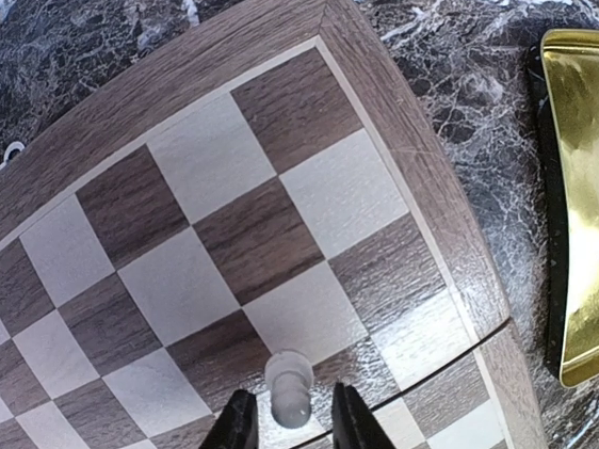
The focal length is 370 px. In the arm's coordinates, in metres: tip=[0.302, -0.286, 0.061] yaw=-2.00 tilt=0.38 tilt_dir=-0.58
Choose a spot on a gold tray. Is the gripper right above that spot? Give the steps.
Gold tray: pixel (588, 64)
Going straight down, the gripper lands at: (295, 403)
Offset right in the picture: about 0.157 m
Offset up in the picture: about 0.123 m
Picture right, in the arm's axes = (cos(yaw), sin(yaw)) = (cos(-2.00), sin(-2.00)) = (-0.416, -0.909)
Picture up, in the arm's axes = (-sin(yaw), cos(yaw)) = (0.909, -0.416)
Move = offset right * picture right + offset up * picture up = 0.157 * (-0.416, -0.909) + 0.123 * (0.909, -0.416) = (0.046, -0.194) m
New position = tip + move = (0.302, -0.286) + (0.046, -0.194) = (0.348, -0.480) m
Distance to move = sqrt(0.046^2 + (-0.194)^2) = 0.199 m
Lined up (within 0.02 m)? 0.199 >= 0.02, so no
